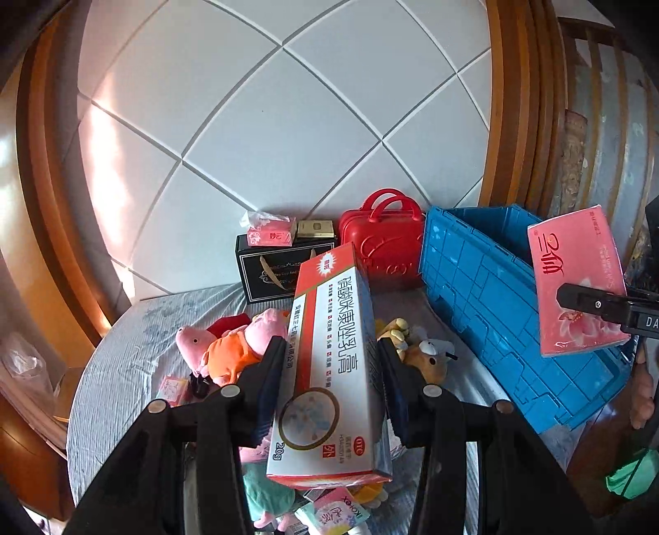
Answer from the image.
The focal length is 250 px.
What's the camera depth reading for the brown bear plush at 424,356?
17.7 inches from the camera.
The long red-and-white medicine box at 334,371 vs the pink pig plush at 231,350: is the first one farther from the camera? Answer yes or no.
No
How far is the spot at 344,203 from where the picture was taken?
The spot at 344,203 sits about 31.3 inches away.
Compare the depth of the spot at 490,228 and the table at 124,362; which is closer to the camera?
Pretty sure it's the table at 124,362.
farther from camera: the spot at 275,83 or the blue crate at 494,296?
The more distant is the spot at 275,83.
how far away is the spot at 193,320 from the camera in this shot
It's about 26.7 inches away.
